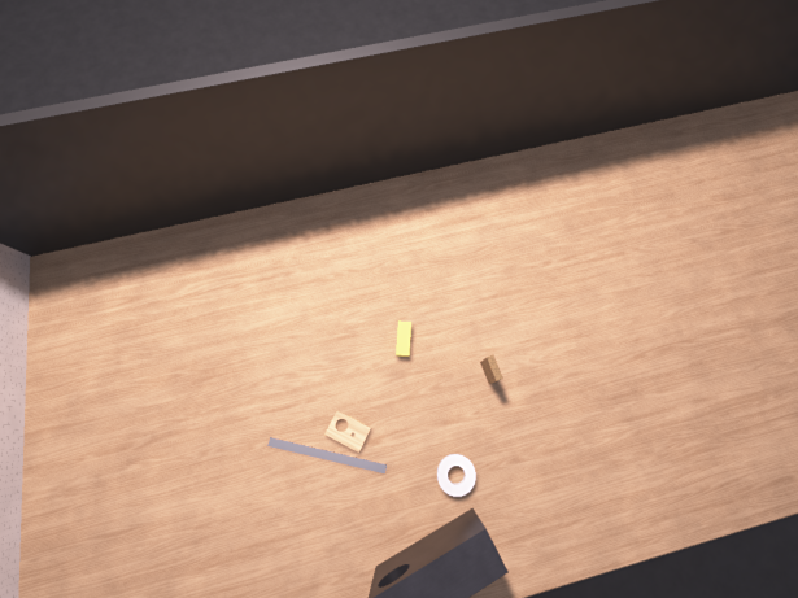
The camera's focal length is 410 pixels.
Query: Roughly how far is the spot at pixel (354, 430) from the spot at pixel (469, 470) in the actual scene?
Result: Approx. 22 centimetres.
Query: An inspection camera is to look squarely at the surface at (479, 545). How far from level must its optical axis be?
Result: Approx. 90°.
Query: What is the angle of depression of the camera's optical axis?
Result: Approx. 74°.
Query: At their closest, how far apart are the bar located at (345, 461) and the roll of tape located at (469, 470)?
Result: Approx. 9 centimetres.
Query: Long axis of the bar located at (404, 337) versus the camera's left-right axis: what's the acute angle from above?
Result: Approx. 86°.
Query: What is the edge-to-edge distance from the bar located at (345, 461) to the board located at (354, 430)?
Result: Approx. 1 centimetre.
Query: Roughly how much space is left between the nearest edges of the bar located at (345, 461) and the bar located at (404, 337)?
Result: Approx. 20 centimetres.
